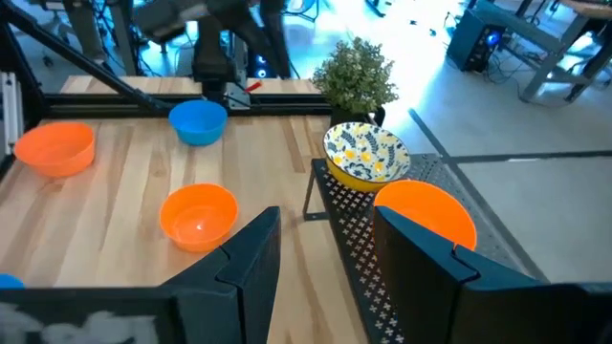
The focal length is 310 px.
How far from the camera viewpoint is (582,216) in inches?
78.92

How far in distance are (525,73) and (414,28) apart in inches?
59.96

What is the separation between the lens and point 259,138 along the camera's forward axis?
0.710m

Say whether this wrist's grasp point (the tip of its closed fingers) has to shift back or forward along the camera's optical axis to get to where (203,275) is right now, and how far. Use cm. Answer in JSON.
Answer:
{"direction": "back", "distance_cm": 4.8}

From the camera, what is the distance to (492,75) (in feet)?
11.351

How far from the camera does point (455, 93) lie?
304.3 cm

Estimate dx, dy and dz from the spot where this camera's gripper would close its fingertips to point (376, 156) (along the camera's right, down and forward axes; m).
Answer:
(0.096, -0.040, 0.355)

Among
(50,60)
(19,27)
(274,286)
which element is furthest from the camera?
(50,60)

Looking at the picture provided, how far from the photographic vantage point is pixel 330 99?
66.1cm

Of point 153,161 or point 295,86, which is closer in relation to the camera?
point 153,161

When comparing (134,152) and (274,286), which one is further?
(134,152)

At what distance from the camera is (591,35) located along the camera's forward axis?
3.097 meters

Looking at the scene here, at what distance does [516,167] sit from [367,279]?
2.462m

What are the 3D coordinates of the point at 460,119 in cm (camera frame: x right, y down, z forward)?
(135.2, -44.0, 268.6)

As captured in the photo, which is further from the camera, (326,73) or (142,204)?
(326,73)

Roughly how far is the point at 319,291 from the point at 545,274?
175.3 centimetres

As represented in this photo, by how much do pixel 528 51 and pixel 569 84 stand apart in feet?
1.901

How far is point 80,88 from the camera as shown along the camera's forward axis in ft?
2.431

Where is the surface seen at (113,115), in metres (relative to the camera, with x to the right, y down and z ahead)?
(-0.426, -0.124, 0.688)

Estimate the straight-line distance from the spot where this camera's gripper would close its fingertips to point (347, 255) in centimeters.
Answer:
27.0

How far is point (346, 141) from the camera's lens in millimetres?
463

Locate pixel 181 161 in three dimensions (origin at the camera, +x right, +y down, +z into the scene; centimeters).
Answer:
(-24.8, -1.9, 62.4)

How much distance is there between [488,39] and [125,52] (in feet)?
11.193

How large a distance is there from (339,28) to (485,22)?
1.602 meters

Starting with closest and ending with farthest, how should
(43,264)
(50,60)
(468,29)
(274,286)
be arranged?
1. (274,286)
2. (43,264)
3. (50,60)
4. (468,29)

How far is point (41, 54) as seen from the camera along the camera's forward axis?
2301 mm

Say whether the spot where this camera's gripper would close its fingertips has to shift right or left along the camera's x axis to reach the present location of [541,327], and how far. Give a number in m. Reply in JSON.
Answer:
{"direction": "right", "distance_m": 0.021}
